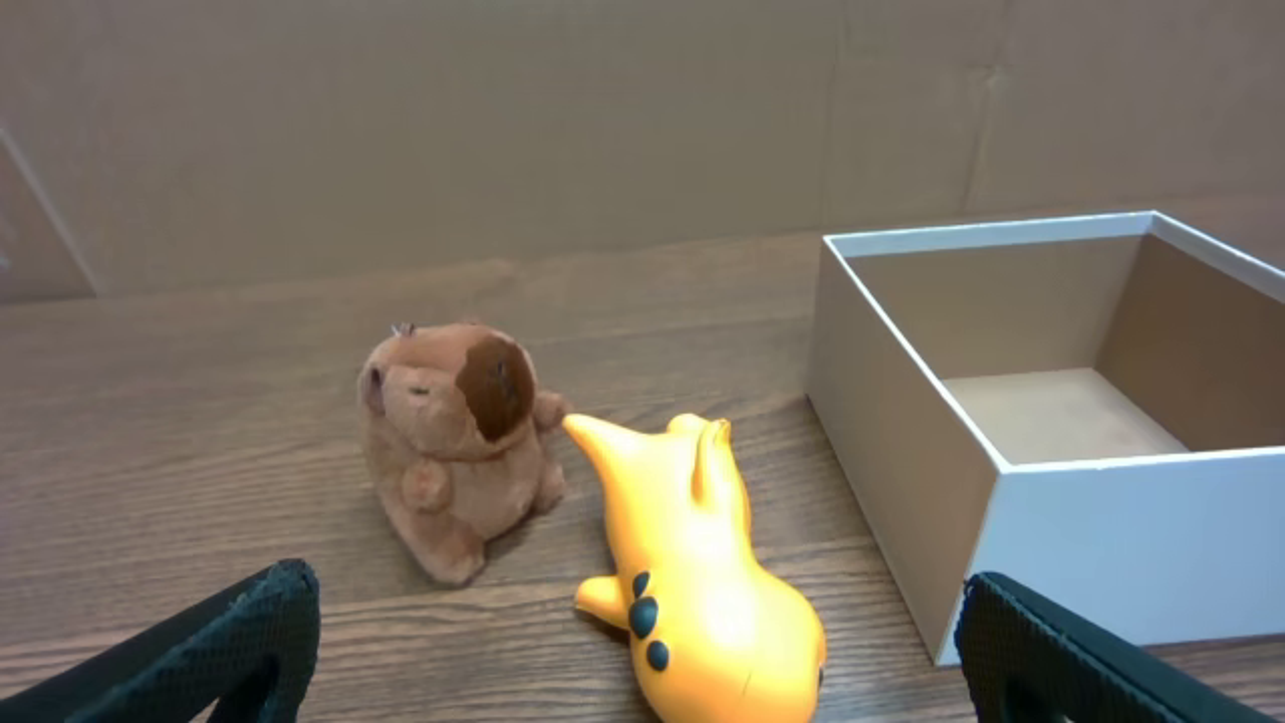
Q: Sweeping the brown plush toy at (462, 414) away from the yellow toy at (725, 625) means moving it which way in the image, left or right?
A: left
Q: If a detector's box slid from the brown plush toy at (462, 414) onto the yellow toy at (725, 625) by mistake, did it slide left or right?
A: right
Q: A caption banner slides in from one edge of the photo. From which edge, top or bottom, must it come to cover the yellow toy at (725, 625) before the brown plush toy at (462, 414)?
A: bottom
